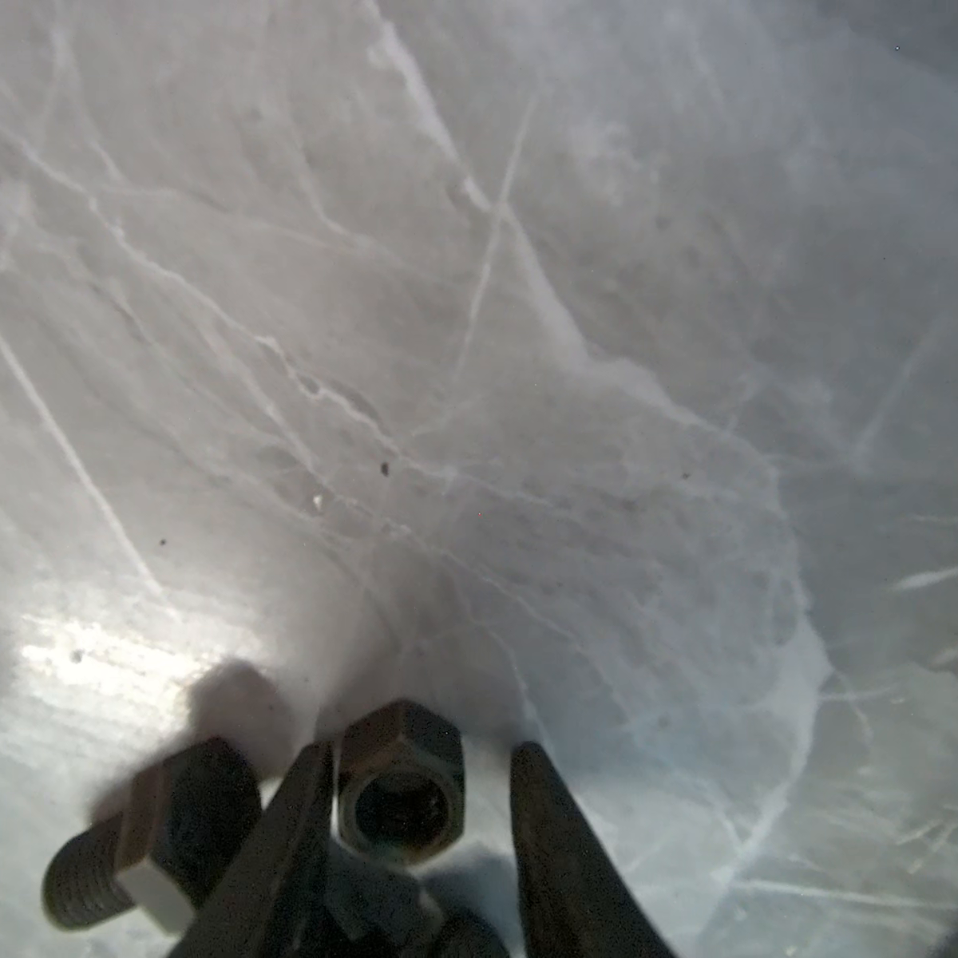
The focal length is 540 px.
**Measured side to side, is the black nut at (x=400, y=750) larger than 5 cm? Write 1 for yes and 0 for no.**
0

